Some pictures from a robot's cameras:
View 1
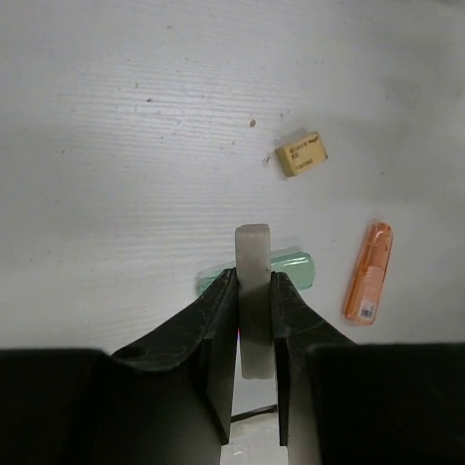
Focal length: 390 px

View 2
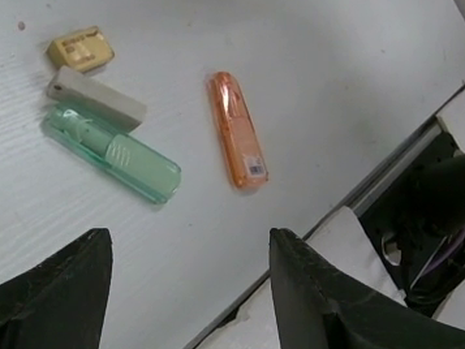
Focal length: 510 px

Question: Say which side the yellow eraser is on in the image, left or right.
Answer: left

